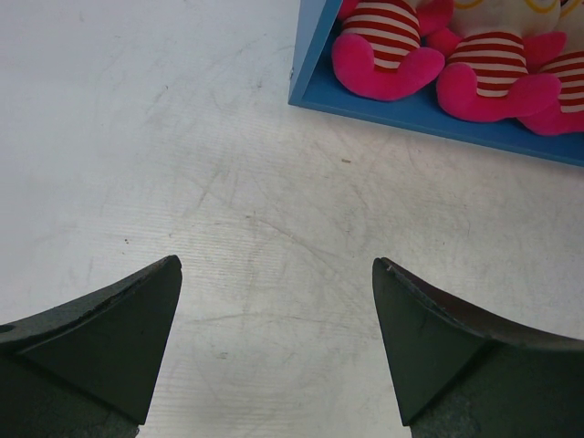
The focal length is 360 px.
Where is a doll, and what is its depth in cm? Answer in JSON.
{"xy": [562, 118], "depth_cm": 39.0}
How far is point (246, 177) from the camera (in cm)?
36.2
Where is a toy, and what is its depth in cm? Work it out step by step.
Location: (380, 61)
Endpoints: (332, 50), (435, 50)
Apparent size = 435 − 332 = 103 px
True size ≈ 9.6 cm
Distance from the camera = focal length × true size ÷ apparent size = 360 × 9.6 ÷ 103 = 33.6 cm
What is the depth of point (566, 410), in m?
0.05
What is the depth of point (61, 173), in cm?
32.8
